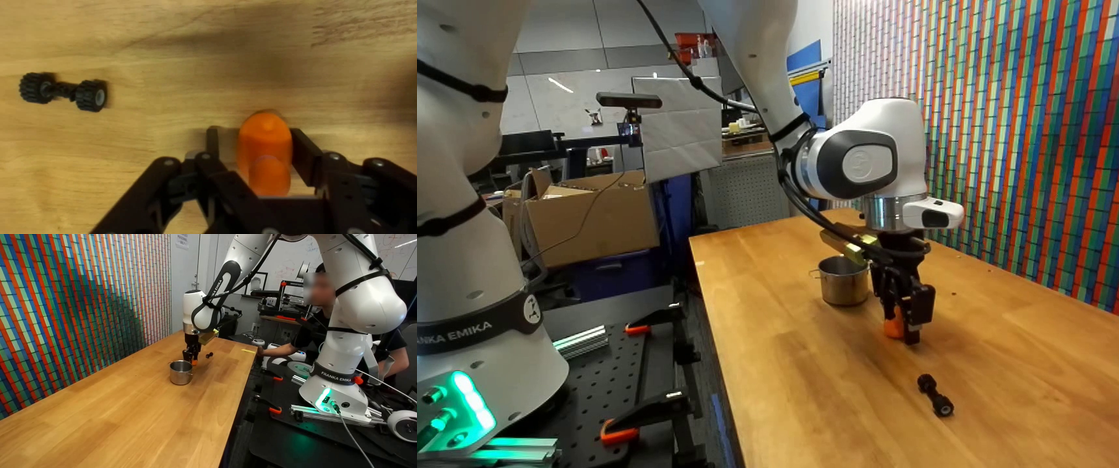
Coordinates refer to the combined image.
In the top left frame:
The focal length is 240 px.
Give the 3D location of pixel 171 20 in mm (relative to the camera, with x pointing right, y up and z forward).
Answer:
(-24, 62, 150)

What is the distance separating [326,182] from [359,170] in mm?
36

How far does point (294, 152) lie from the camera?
15.5 centimetres

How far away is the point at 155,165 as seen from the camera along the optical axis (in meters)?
0.114

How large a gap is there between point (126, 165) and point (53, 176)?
68 millimetres

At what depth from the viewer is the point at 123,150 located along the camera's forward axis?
7.33 inches

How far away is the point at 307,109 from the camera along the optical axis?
161 mm

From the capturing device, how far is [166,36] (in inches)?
6.08

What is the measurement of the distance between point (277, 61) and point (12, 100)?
196 millimetres

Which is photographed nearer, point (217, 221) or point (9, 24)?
point (217, 221)

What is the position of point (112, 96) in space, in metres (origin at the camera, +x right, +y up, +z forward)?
(-0.070, 0.016, 0.172)

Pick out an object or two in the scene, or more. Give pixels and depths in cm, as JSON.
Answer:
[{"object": "rubber duck", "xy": [265, 146], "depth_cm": 14.6}]

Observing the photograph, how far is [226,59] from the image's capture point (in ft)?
0.509

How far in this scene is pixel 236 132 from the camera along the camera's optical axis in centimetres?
17.2

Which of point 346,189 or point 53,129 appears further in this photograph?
point 53,129

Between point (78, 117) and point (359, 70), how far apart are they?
0.648 ft

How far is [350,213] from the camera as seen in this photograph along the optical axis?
76 mm

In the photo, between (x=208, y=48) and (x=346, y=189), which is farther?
(x=208, y=48)
